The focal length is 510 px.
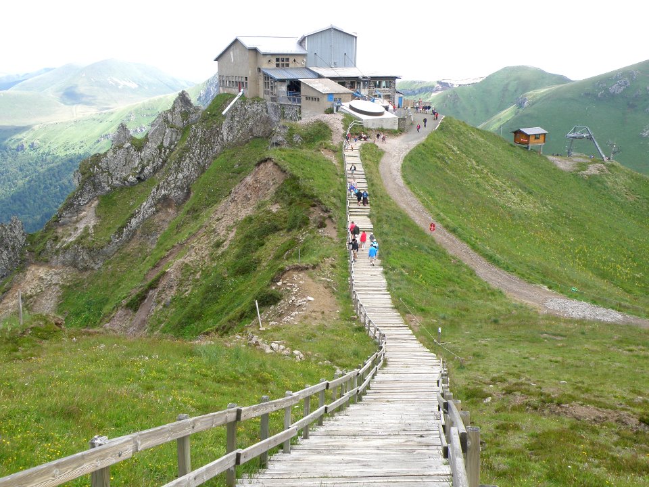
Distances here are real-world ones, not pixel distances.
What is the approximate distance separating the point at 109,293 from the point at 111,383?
5339cm

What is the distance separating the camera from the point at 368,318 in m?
26.6

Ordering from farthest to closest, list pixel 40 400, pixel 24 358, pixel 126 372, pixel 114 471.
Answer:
pixel 24 358 > pixel 126 372 > pixel 40 400 > pixel 114 471

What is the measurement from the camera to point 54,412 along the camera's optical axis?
34.6 ft

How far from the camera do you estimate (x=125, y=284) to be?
196ft

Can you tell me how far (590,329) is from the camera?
29.7 metres

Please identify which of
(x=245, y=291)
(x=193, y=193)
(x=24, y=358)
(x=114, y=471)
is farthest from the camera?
(x=193, y=193)

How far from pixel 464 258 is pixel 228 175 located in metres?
40.4

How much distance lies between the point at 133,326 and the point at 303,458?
39029 mm

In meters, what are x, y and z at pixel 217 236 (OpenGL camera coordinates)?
(-10.07, 0.67, -47.66)

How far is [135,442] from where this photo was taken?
5.59 meters

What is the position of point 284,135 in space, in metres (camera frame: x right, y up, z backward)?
(-4.93, 13.44, -63.16)

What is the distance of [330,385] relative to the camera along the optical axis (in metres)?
13.3

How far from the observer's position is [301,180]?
4603cm

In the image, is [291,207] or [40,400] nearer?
[40,400]

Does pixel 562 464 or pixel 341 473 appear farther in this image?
pixel 562 464

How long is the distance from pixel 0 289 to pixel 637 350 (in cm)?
8009

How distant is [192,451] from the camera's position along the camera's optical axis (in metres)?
9.32

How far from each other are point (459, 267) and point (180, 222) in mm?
41769

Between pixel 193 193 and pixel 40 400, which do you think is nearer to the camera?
pixel 40 400

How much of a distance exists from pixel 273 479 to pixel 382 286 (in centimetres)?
2458

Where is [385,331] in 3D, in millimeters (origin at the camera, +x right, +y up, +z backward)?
(3170, -4572, -26266)

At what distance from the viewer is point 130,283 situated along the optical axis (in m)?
58.2
